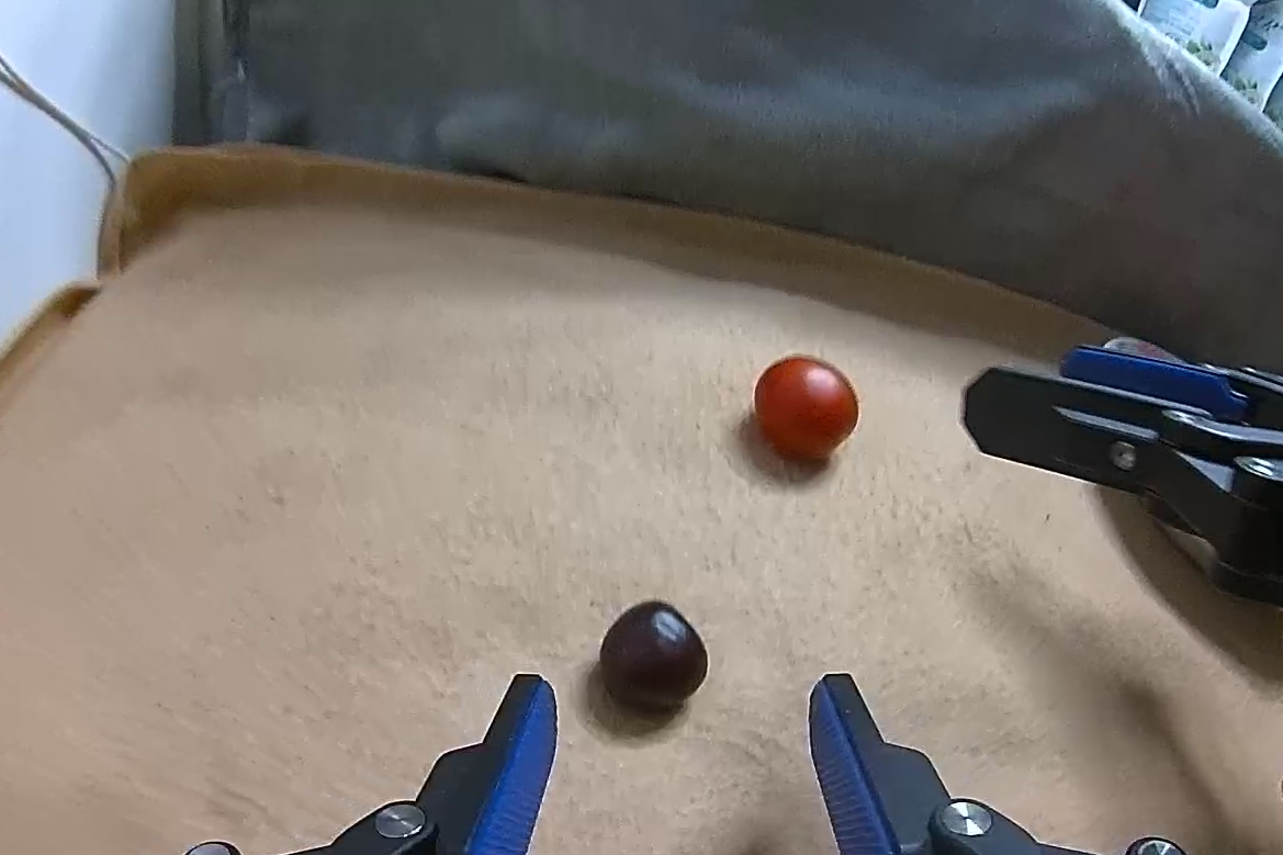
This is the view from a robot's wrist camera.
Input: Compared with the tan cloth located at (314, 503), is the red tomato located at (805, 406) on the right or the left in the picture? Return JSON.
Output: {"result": "right"}
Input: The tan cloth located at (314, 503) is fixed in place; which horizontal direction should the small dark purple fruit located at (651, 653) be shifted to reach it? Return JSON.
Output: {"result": "left"}
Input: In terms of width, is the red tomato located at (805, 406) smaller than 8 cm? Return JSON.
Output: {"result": true}
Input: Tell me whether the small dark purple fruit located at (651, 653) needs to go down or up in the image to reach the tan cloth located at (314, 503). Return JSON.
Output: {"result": "up"}
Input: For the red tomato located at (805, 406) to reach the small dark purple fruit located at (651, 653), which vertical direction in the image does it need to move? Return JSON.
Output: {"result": "down"}
